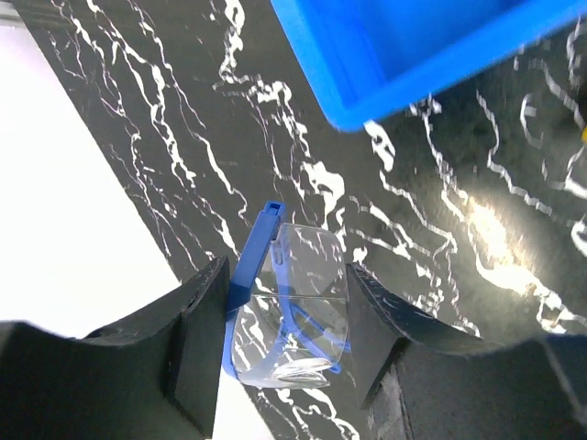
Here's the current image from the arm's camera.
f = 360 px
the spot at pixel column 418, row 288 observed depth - 26.4cm.
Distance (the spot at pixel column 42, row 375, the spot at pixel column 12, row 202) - 43.3cm.
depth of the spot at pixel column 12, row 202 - 37.1cm.
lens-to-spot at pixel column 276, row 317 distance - 13.0cm.
